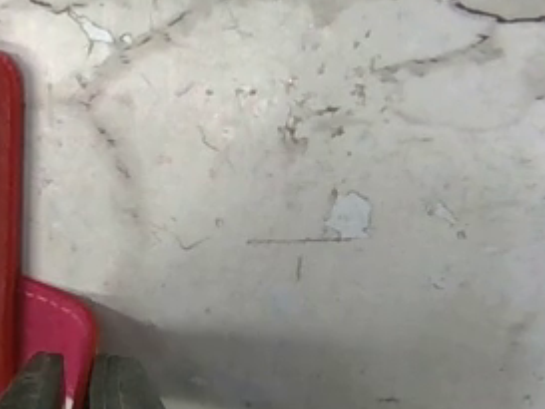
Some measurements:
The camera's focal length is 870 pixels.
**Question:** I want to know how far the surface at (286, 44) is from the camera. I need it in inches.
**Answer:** Its depth is about 5 inches.

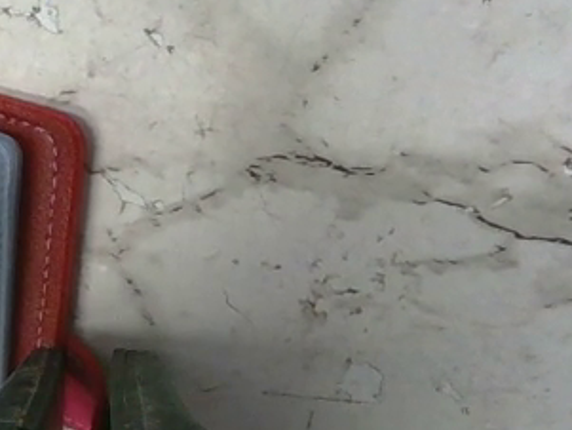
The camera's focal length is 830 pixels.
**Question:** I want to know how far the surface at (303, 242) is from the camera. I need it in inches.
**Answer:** Its depth is about 5 inches.

